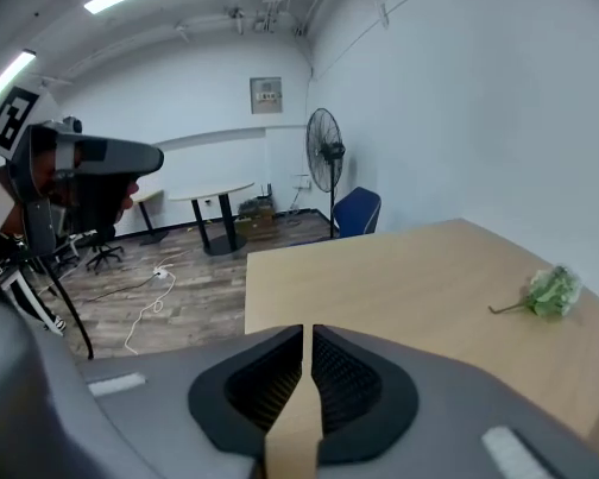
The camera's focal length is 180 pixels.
> I'm checking: the point at 295,128 further than 1 metre from the camera?
A) Yes B) No
A
> In this picture, how far from the camera is the point at 288,272?
A) 0.93 metres B) 0.11 metres C) 0.22 metres D) 0.45 metres
D
> Report the depth value at the point at 361,81.
A) 2.57 metres B) 1.21 metres
B
